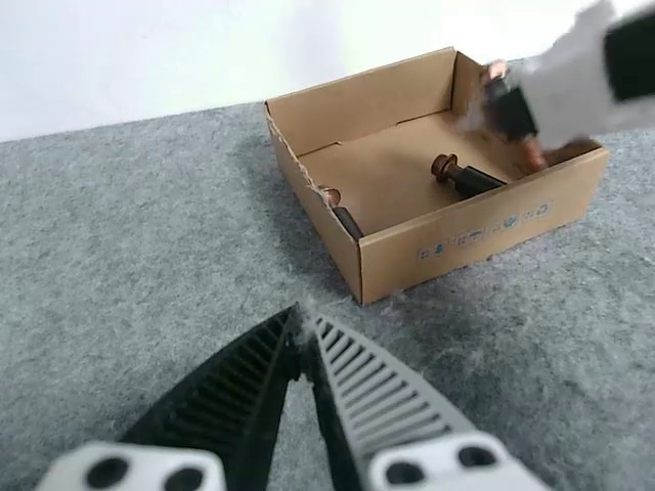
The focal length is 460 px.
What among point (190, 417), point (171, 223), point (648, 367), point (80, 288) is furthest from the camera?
point (171, 223)

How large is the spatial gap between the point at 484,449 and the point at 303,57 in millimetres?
375

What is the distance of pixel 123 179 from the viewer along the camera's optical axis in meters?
0.346

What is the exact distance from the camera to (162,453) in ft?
0.246

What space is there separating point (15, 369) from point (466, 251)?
0.795 feet

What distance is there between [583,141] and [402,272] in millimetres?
128

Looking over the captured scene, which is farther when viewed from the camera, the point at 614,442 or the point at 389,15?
the point at 389,15

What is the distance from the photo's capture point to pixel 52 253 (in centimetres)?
29.6

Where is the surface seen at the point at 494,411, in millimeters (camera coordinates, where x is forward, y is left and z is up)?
(202, -73, -73)

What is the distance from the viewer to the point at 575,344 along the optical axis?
0.728ft

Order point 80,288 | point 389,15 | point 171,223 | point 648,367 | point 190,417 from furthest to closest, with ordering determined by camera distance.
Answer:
1. point 389,15
2. point 171,223
3. point 80,288
4. point 648,367
5. point 190,417

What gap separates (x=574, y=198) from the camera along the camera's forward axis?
0.259 m

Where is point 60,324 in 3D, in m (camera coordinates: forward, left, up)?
(0.256, 0.147, -0.044)

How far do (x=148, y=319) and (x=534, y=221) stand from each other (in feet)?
0.718

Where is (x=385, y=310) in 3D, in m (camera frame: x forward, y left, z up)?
(0.244, -0.030, -0.034)

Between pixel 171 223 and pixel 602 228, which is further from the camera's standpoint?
pixel 171 223

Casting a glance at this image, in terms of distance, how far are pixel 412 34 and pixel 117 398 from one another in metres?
0.352

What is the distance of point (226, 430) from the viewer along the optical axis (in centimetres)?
8.6

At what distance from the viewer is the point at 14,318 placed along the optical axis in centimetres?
26.1

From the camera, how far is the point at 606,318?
0.230m

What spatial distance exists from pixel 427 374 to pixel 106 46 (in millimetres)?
342

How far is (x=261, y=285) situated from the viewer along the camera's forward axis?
263mm

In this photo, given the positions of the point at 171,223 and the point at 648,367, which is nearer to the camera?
the point at 648,367
